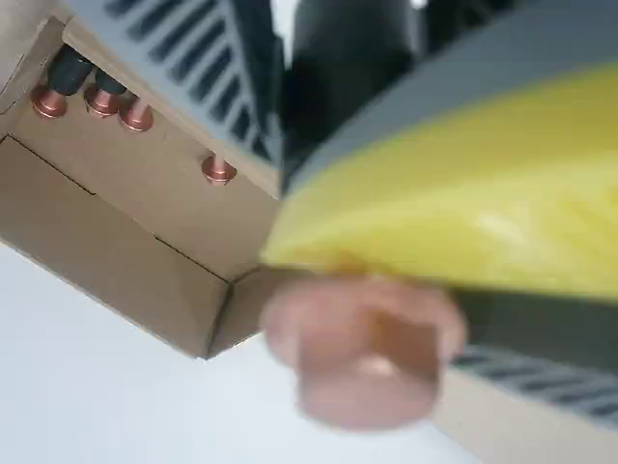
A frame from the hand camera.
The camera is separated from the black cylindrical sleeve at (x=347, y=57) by 11 centimetres.
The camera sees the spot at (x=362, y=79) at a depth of 11 centimetres.
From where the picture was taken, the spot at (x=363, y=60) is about 11 centimetres away.
